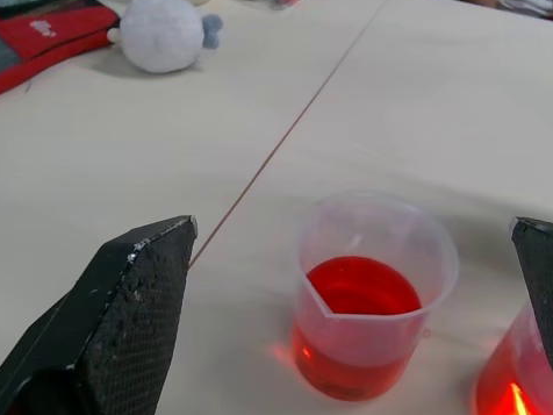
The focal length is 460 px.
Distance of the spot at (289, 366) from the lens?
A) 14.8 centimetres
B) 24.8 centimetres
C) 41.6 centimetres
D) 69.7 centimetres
B
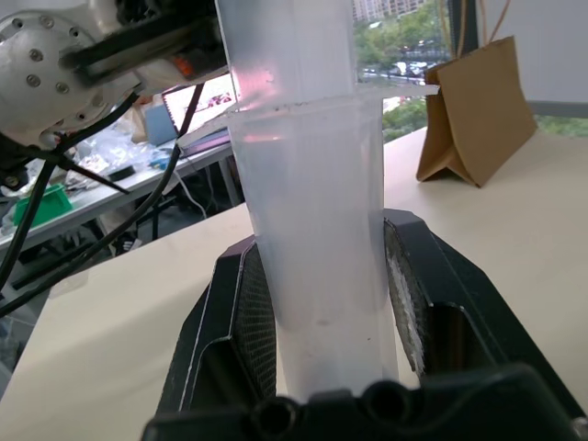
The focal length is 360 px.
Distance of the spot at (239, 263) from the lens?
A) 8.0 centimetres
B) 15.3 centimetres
A
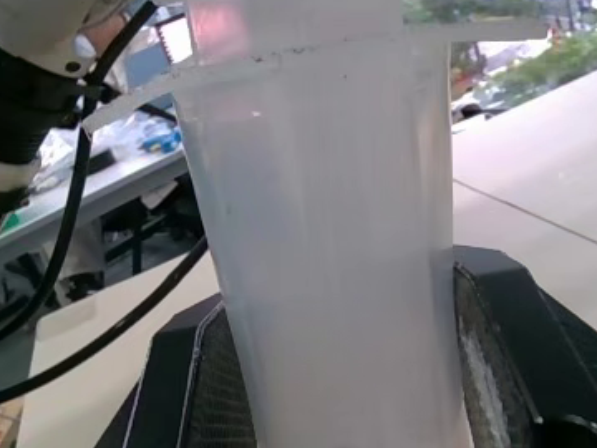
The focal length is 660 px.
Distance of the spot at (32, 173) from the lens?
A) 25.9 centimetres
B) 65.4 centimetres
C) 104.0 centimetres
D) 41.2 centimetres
A
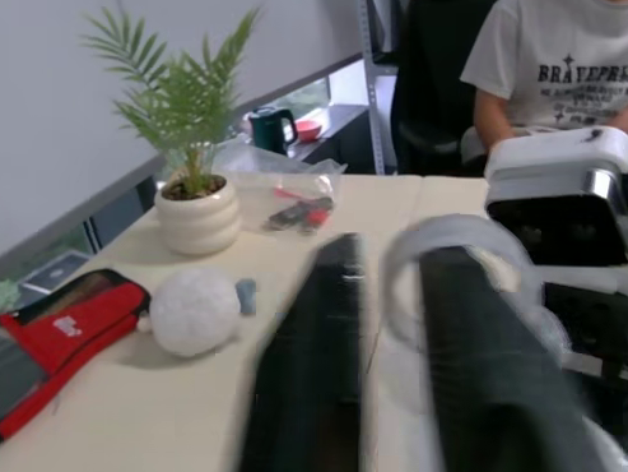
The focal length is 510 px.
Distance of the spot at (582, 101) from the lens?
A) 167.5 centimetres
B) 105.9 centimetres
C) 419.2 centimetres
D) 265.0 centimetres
B
